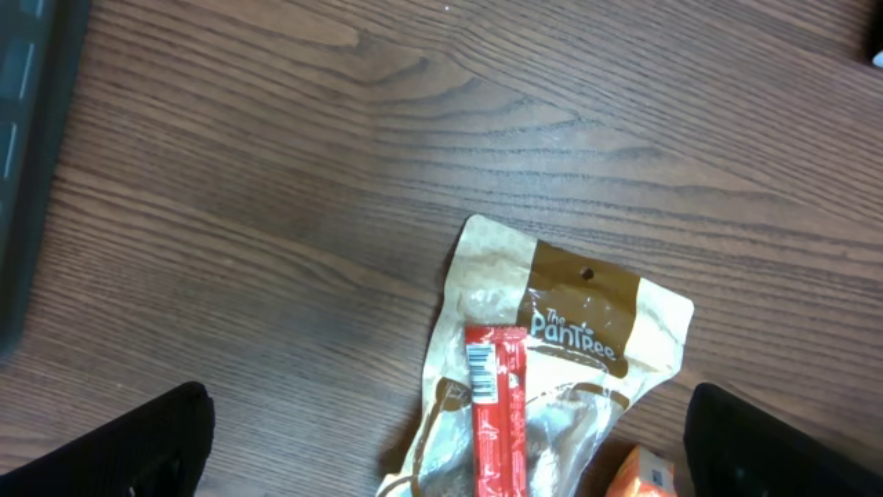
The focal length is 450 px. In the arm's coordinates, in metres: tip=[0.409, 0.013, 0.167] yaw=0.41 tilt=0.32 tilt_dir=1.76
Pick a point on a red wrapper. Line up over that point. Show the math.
Red wrapper: pixel (494, 343)
Going straight down, the gripper lands at: (419, 266)
Offset right in the image ≈ 0.040 m
Offset up in the image ≈ -0.037 m
Image right, in the arm's axes = (cos(yaw), sin(yaw)) = (cos(0.41), sin(0.41)) = (0.917, 0.399)
Image up, in the arm's axes = (-sin(yaw), cos(yaw)) = (-0.399, 0.917)
Move = offset right · image right + offset up · image up = 0.040 · (0.917, 0.399) + (-0.037) · (-0.399, 0.917) = (0.051, -0.018) m
New position = tip + move = (0.409, 0.013) + (0.051, -0.018) = (0.460, -0.005) m
Distance to move = √(0.051² + (-0.018)²) = 0.054 m
Lined up before moving (within 0.02 m)? 0.054 ≥ 0.02, so no
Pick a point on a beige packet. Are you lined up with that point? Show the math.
Beige packet: pixel (604, 319)
Going straight down, the gripper lands at: (419, 266)
Offset right in the image ≈ 0.106 m
Offset up in the image ≈ -0.029 m
Image right, in the arm's axes = (cos(yaw), sin(yaw)) = (cos(0.41), sin(0.41)) = (0.917, 0.399)
Image up, in the arm's axes = (-sin(yaw), cos(yaw)) = (-0.399, 0.917)
Move = offset right · image right + offset up · image up = 0.106 · (0.917, 0.399) + (-0.029) · (-0.399, 0.917) = (0.109, 0.016) m
New position = tip + move = (0.409, 0.013) + (0.109, 0.016) = (0.518, 0.029) m
Distance to move = √(0.109² + 0.016²) = 0.110 m
Lined up (within 0.02 m)? 0.110 ≥ 0.02, so no
